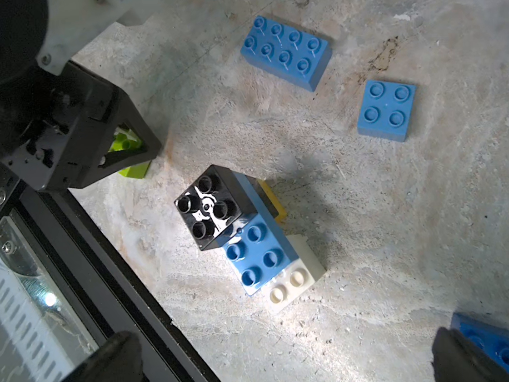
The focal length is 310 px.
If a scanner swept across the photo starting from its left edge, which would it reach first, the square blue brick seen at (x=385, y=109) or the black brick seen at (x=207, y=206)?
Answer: the black brick
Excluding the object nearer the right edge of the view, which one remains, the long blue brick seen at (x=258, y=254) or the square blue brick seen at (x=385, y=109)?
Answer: the long blue brick
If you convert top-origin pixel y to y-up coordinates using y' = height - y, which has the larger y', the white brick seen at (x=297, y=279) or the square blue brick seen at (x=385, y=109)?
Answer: the square blue brick
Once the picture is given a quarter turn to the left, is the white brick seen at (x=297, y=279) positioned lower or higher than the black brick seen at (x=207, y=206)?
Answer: higher
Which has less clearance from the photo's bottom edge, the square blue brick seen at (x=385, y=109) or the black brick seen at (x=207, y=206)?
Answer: the black brick
